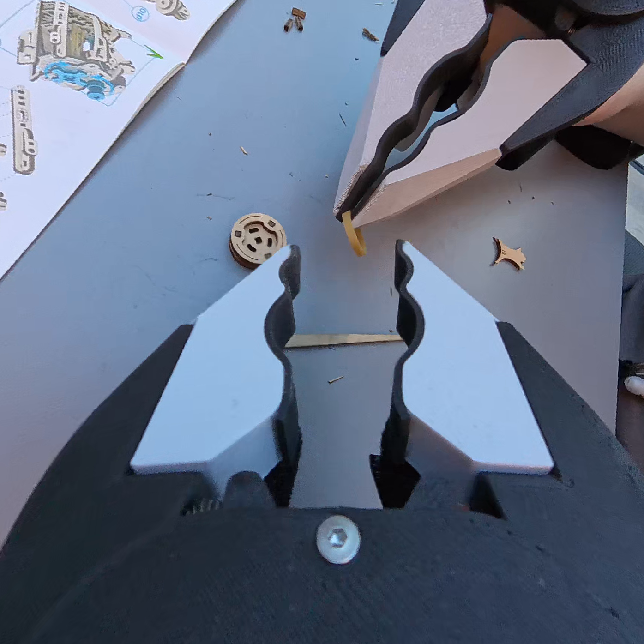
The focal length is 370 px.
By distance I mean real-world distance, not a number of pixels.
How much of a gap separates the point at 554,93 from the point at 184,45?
0.601 feet

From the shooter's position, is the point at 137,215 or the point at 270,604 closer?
the point at 270,604

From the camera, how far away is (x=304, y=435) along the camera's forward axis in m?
0.171

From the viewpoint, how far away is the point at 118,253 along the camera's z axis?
16.1 cm

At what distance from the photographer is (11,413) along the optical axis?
5.54 inches

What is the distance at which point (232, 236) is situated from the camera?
16.9cm

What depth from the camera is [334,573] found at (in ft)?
0.168

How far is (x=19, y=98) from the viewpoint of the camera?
0.158 m

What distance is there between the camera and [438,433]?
0.069 meters

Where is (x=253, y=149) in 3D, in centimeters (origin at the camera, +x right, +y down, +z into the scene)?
(-3.5, -9.3, 19.2)

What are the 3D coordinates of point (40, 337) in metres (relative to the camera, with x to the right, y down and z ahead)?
(-0.102, 0.004, 0.147)

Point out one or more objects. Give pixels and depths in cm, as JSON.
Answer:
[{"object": "grey worktop", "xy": [156, 220], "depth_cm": 16.9}]

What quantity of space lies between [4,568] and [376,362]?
0.149m

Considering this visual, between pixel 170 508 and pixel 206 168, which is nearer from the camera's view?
pixel 170 508

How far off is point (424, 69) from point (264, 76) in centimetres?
11.4

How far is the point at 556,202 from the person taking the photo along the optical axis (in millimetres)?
267
